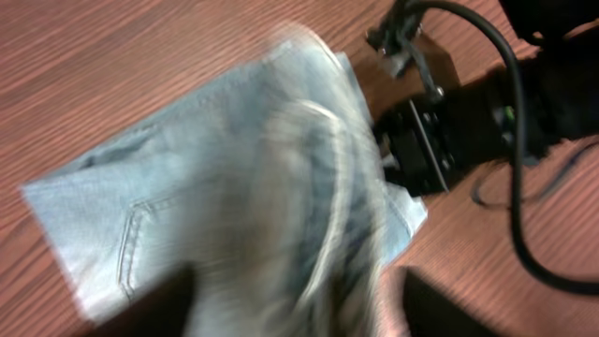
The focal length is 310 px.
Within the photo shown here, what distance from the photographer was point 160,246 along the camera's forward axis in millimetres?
259

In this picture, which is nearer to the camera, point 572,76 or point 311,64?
point 572,76

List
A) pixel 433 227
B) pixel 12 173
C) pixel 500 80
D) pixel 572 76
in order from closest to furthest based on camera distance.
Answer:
pixel 572 76 < pixel 500 80 < pixel 12 173 < pixel 433 227

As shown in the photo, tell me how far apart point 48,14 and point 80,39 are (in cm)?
3.1

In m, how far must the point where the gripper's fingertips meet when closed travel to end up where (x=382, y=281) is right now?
0.23

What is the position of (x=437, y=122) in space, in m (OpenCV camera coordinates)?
(0.089, -0.031, 0.199)

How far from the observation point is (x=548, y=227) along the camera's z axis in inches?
13.28

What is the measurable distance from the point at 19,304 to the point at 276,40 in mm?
313

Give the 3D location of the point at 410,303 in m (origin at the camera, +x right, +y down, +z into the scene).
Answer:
(0.032, 0.039, 0.088)

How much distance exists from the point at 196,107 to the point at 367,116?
162mm

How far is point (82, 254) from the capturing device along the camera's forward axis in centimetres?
25.3

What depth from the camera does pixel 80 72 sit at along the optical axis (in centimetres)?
25.7

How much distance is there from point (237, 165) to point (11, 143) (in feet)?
0.60

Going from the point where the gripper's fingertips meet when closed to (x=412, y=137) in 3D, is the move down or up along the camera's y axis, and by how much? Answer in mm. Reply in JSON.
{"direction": "up", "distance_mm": 55}

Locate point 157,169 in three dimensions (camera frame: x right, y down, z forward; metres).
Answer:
(-0.124, 0.000, 0.262)

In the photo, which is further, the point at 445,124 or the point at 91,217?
the point at 91,217

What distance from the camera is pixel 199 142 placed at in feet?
0.88

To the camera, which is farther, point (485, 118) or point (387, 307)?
point (387, 307)

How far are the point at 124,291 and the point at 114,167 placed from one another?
10.7 centimetres

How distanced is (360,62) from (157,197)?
0.23m

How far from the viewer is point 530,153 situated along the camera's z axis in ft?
0.59

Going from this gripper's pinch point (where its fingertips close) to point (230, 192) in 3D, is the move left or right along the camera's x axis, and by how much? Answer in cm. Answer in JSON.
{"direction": "left", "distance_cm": 6.1}

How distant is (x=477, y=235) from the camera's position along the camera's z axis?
0.32 metres

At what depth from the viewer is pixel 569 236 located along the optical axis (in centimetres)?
34.2

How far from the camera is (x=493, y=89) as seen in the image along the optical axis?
177 mm

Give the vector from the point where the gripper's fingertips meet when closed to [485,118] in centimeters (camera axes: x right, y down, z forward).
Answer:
(11.0, -6.4, 8.4)

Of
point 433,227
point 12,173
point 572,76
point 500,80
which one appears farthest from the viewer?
point 433,227
